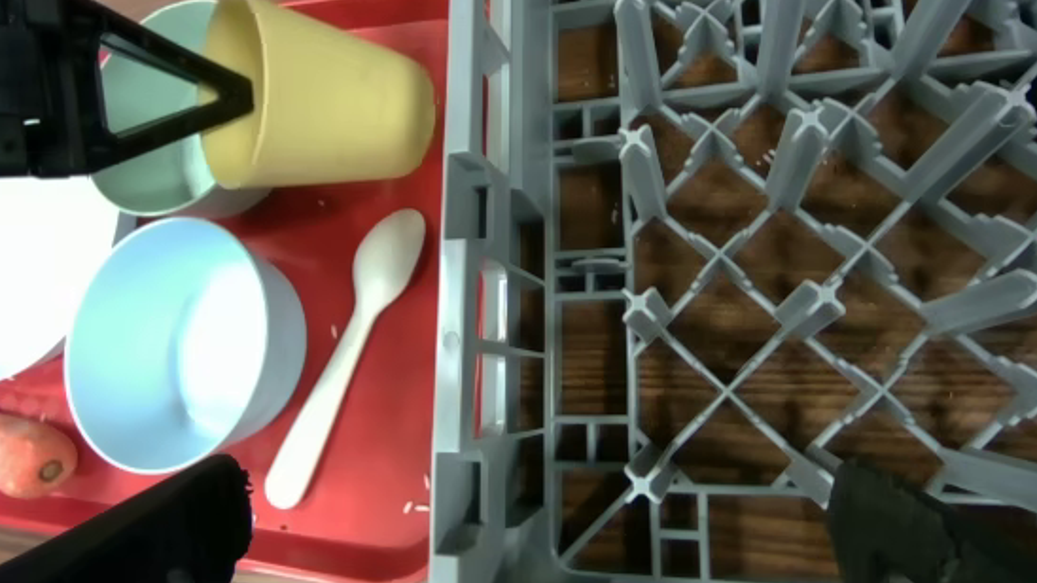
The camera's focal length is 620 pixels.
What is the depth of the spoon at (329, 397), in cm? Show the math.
True span ≈ 15.6 cm
Opposite edges: (286, 507), (405, 210)
Span in the image = √((405 − 286)² + (507 − 210)²) = 320 px
Depth = focal length × true span / span in the image = 620 × 15.6 / 320 = 30.2 cm
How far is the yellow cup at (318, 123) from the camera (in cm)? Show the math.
True span ≈ 6.7 cm
Opposite edges: (318, 21), (318, 182)
Span in the image = 182 − 21 = 161 px
Depth = focal length × true span / span in the image = 620 × 6.7 / 161 = 25.8 cm
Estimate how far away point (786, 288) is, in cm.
25.9
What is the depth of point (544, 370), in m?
0.267
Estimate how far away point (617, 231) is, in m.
0.280
